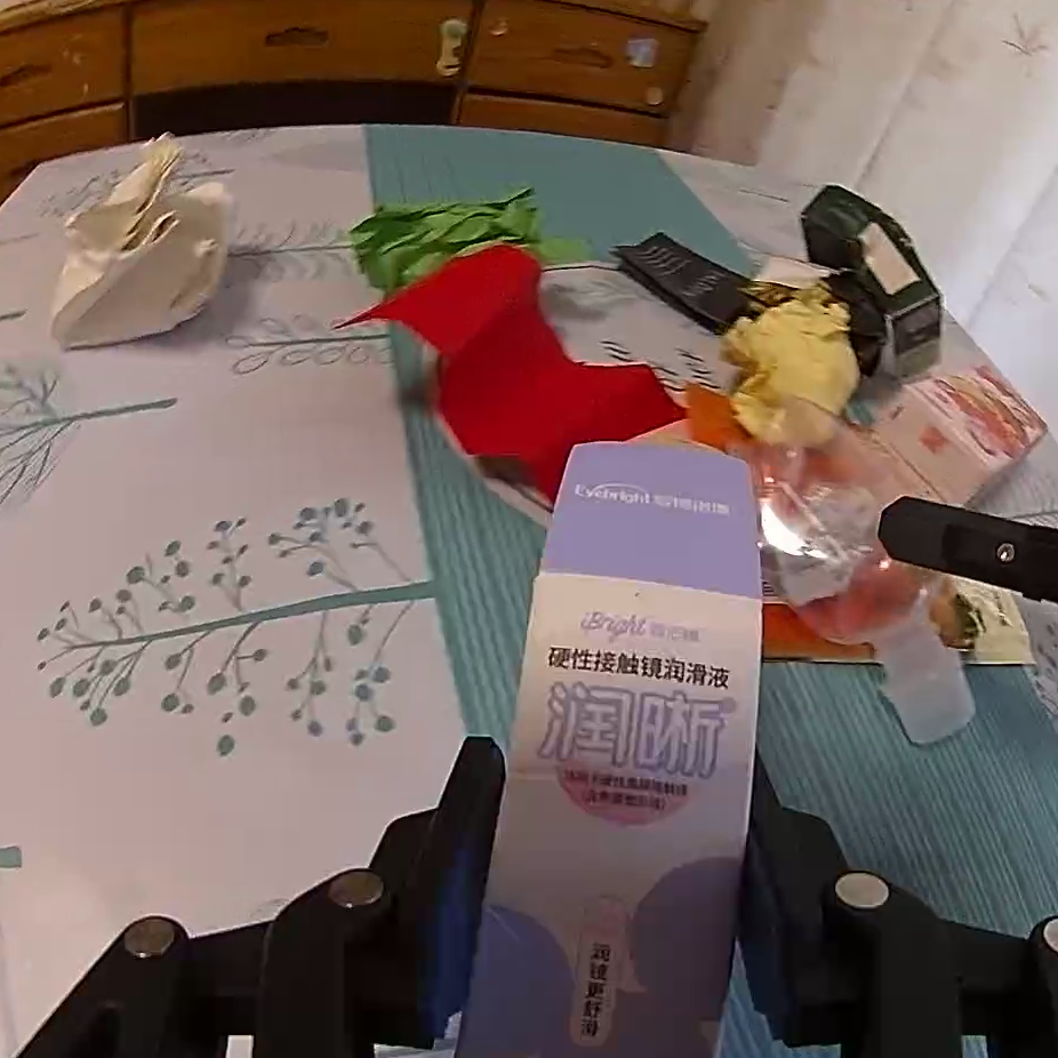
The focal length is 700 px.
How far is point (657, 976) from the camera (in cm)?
8.2
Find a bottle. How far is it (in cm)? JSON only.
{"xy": [841, 561], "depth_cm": 22.3}
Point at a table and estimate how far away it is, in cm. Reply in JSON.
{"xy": [166, 518], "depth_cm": 19.6}
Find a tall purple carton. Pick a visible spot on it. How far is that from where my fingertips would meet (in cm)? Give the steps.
Where the fingertips would meet: at (595, 764), depth ≈ 13.1 cm
Tall purple carton: at (624, 802), depth ≈ 9.0 cm
Ahead = object depth − fingertip depth = 9.0 − 13.1 = -4.1 cm
Right of the fingertips ≈ 0.4 cm
Down from the fingertips ≈ -0.5 cm
Total distance = √(ahead² + right² + down²) = √((-4.1)² + 0.4² + (-0.5)²) = 4.1 cm
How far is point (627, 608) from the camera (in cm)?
10.0
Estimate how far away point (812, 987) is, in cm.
6.4
